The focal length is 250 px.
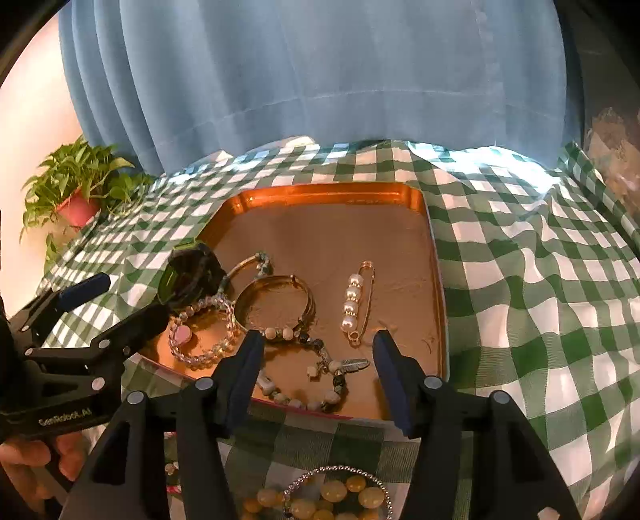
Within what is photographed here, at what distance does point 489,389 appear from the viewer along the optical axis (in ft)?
0.36

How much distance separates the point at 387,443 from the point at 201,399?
0.10 m

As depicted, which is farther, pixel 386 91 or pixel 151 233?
pixel 151 233

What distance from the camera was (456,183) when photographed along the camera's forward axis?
27.0 cm

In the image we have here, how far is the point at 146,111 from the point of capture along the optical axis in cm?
37.0

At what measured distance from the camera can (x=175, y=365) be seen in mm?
163

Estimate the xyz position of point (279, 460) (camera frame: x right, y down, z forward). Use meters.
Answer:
(-0.022, 0.106, 0.106)

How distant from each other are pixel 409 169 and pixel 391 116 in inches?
3.94

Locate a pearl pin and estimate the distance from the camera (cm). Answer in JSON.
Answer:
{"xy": [354, 298], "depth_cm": 17.3}

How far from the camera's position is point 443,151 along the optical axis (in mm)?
338

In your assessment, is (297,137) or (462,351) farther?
(297,137)

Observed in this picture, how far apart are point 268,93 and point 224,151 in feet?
0.57

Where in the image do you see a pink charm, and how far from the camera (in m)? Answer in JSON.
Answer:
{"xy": [183, 335], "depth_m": 0.176}

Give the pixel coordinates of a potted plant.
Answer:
[76,192]

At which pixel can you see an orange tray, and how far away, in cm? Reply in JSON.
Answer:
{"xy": [332, 192], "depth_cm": 29.2}

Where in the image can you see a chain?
(341,469)

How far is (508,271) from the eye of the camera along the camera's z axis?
15.6 centimetres

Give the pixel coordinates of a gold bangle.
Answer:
(274,306)

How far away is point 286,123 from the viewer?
436 mm

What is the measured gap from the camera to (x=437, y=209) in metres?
0.24

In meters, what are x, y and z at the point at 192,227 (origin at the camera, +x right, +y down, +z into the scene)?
(-0.179, -0.063, 0.310)

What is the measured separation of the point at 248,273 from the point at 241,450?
15.5 centimetres

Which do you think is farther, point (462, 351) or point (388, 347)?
point (462, 351)
